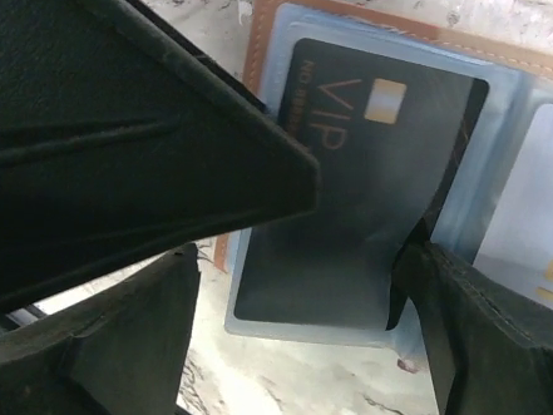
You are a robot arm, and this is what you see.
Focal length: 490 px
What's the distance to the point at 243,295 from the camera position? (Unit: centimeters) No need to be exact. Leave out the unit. 16
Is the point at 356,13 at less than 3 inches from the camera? no
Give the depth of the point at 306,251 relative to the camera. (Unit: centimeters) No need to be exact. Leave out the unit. 15
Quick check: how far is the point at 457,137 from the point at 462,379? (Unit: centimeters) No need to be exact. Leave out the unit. 6
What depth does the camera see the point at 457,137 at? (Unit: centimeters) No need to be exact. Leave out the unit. 13
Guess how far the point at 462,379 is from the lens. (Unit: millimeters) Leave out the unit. 105
